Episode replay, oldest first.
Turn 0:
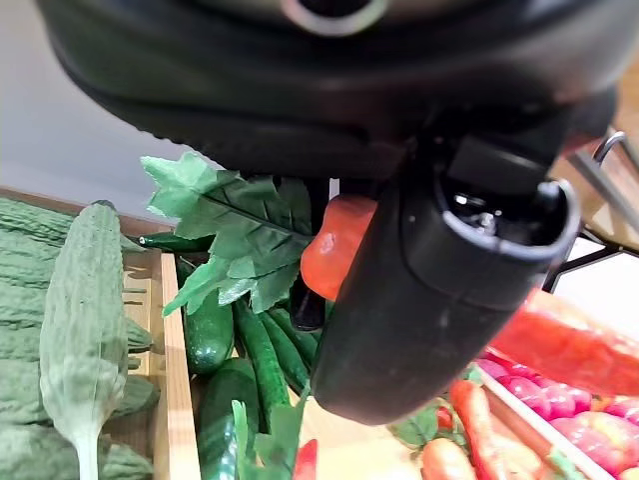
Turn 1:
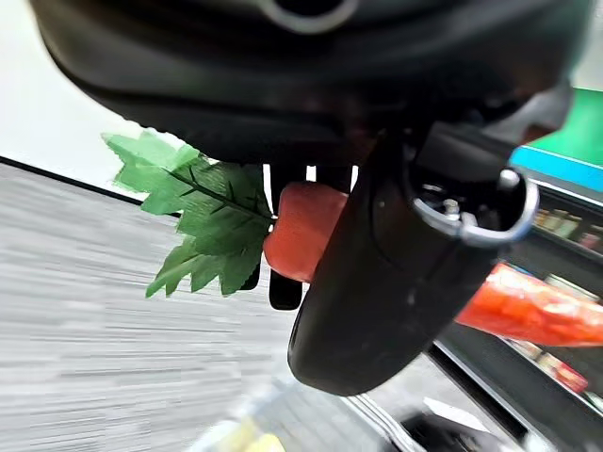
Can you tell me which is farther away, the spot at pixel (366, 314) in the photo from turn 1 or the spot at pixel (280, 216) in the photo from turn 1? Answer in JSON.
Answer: {"estimate": "spot at pixel (280, 216) in the photo from turn 1"}
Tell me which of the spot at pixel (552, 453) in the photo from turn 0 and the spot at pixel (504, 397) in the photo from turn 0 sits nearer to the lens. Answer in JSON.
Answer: {"estimate": "spot at pixel (552, 453) in the photo from turn 0"}
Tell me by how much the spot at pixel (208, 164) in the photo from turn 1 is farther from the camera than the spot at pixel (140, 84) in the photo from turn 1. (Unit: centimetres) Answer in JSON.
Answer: {"estimate_cm": 6}
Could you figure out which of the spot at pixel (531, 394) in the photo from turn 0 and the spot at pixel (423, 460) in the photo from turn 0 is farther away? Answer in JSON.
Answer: {"estimate": "spot at pixel (531, 394) in the photo from turn 0"}
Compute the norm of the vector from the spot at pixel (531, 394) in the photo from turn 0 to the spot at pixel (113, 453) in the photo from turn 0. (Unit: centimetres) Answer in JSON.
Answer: {"estimate_cm": 47}
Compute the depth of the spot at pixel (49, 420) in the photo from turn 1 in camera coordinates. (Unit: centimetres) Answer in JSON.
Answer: {"estimate_cm": 70}
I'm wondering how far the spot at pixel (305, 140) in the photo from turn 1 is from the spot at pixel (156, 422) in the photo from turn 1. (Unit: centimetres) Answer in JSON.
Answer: {"estimate_cm": 106}
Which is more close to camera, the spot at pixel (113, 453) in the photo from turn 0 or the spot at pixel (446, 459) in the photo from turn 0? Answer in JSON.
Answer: {"estimate": "spot at pixel (113, 453) in the photo from turn 0"}
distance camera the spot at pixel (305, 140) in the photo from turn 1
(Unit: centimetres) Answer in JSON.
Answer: {"estimate_cm": 6}
